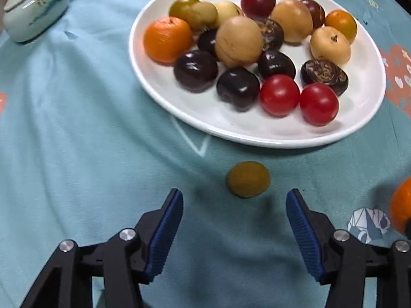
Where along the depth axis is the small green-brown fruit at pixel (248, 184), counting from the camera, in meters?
About 0.137 m.
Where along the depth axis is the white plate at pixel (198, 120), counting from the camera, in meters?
About 0.134 m.
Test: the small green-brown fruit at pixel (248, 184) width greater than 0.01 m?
Yes.
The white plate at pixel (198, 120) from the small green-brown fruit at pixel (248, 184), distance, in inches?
About 2.0 in.
